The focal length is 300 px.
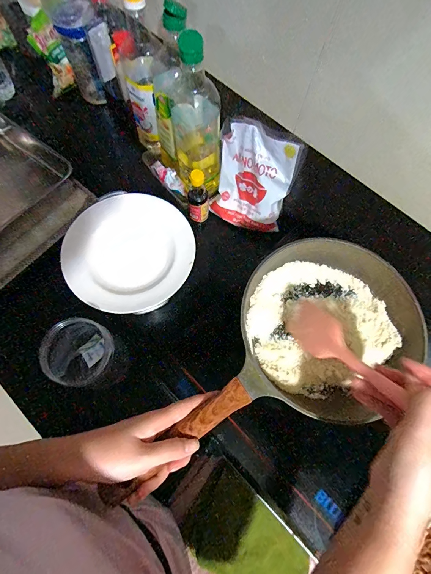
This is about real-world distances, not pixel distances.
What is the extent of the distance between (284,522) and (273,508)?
0.075 feet

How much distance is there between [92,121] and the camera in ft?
2.704

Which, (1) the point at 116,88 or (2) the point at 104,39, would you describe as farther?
(1) the point at 116,88

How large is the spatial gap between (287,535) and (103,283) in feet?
1.549

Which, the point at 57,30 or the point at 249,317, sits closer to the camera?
the point at 249,317

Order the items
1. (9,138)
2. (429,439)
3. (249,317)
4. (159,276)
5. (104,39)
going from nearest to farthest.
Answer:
1. (429,439)
2. (249,317)
3. (159,276)
4. (104,39)
5. (9,138)

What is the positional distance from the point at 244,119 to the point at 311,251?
259mm

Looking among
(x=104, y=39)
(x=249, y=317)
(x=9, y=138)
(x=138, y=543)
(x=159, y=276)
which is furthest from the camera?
(x=9, y=138)

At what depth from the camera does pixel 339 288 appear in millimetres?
475

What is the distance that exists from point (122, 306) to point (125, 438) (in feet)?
0.754

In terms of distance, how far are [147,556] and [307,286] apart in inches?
14.96

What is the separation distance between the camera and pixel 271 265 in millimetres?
444

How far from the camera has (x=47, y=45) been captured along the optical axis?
0.665m

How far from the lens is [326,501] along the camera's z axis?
40.4 cm

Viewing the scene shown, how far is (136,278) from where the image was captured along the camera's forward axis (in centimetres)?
50.6

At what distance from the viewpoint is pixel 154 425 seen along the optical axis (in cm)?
30.5

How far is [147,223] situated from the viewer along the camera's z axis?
20.95 inches

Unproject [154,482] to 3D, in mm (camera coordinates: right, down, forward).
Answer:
(-62, 196, 304)

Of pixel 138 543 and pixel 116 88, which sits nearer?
pixel 138 543

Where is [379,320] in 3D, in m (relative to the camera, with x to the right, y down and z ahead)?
(0.245, 0.050, 0.451)

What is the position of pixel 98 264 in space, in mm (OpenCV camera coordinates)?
(-200, -38, 516)

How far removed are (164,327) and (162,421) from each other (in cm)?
32.6

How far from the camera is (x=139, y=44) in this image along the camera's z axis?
54.7 cm
